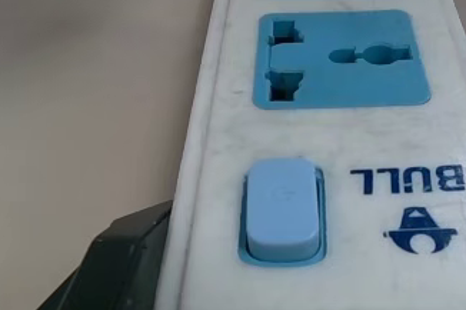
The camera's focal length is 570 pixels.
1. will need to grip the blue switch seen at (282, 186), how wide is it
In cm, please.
Close to 1.1cm.
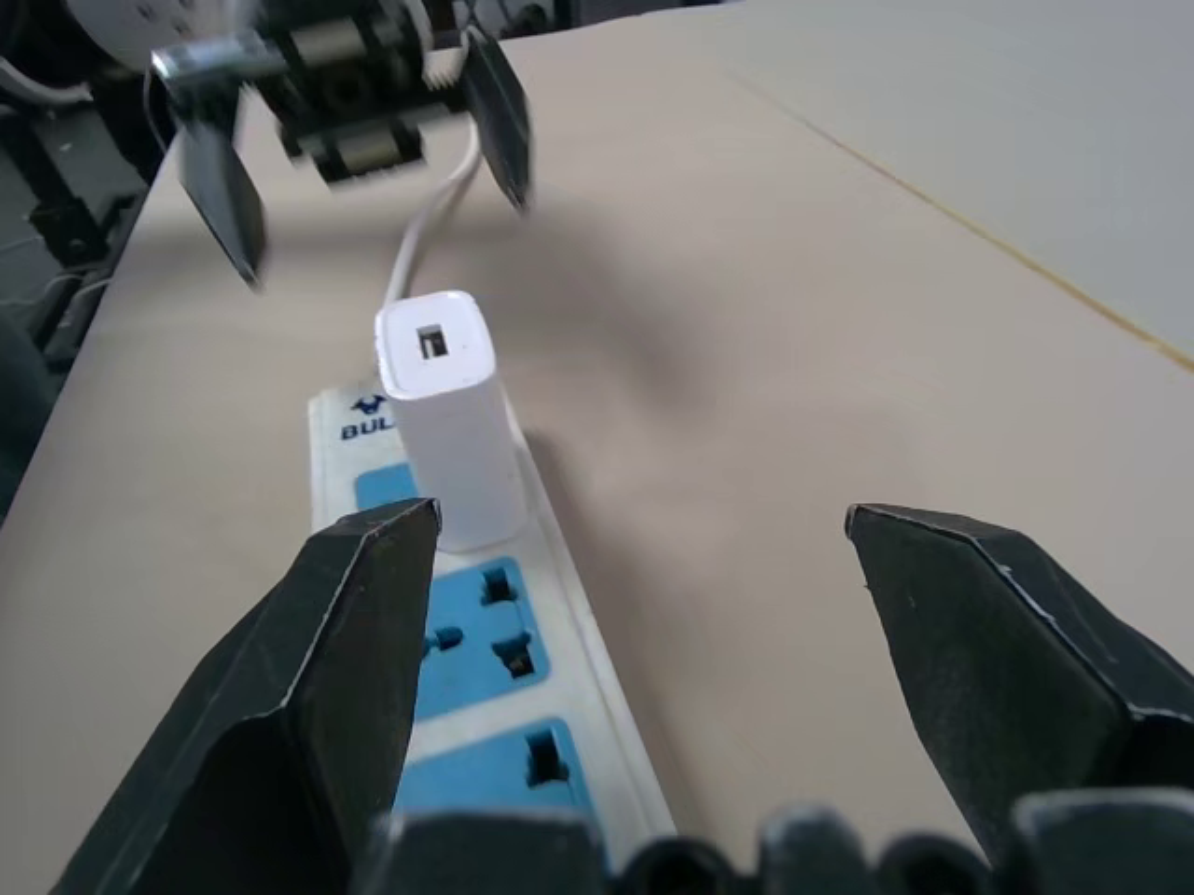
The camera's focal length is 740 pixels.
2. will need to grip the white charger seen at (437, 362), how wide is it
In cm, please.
Close to 2.2cm.
